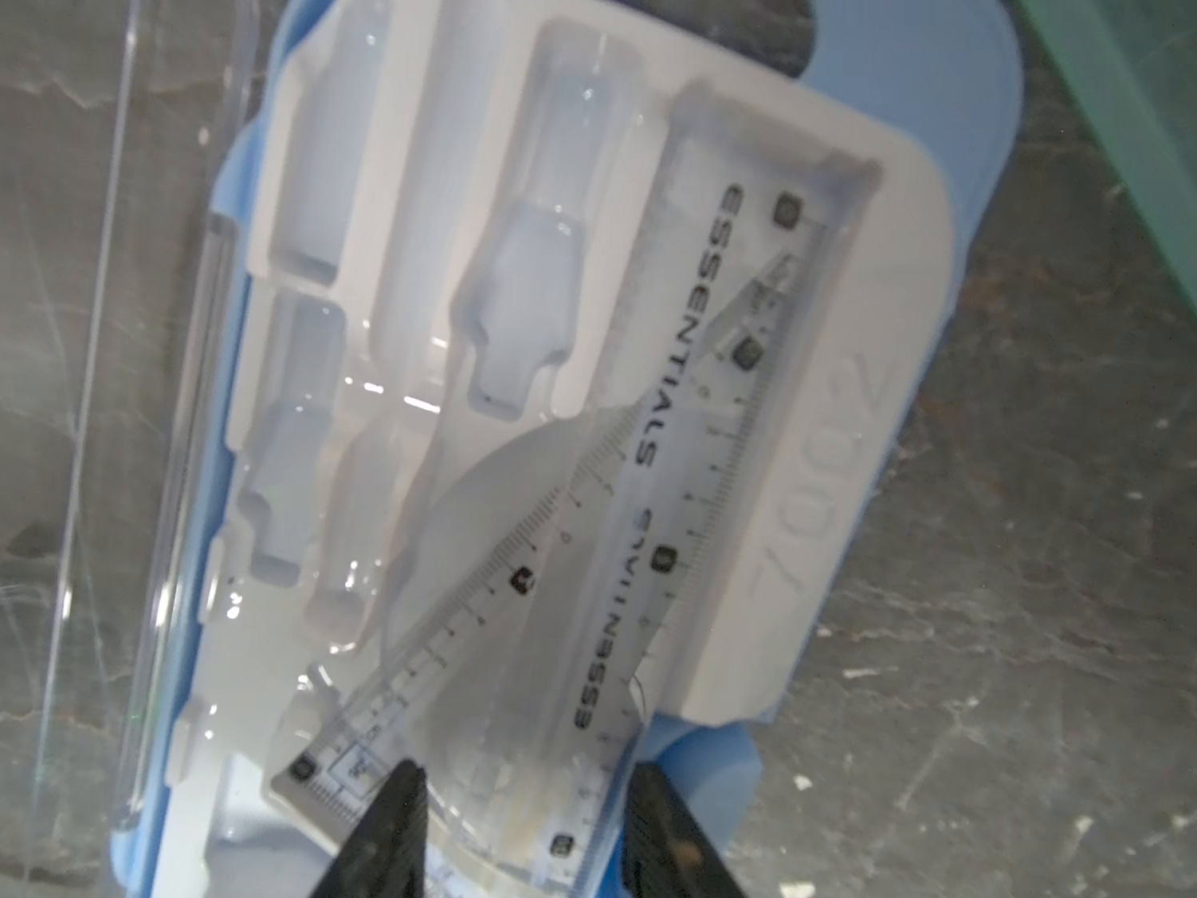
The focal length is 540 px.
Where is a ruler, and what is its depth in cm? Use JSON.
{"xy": [522, 865], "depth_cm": 10.3}
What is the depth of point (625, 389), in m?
0.08
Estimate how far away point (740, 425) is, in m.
0.08
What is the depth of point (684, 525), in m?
0.08
